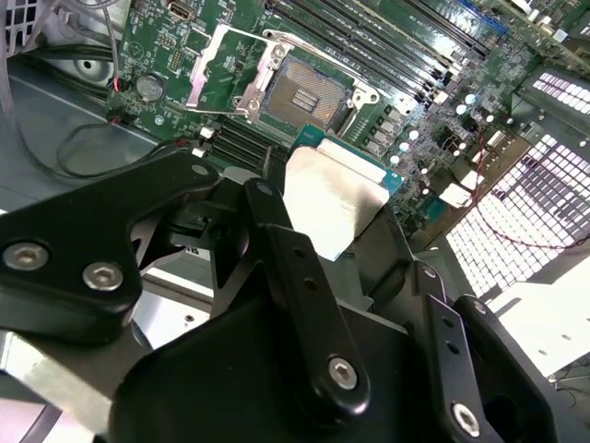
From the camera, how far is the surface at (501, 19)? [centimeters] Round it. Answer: about 23cm
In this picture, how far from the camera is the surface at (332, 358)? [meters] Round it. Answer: about 0.06m
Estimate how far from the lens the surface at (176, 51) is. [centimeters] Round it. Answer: about 28cm
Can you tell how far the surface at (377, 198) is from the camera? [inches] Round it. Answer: about 6in
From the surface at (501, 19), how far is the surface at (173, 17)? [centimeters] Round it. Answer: about 22cm
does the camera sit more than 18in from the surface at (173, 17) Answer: no
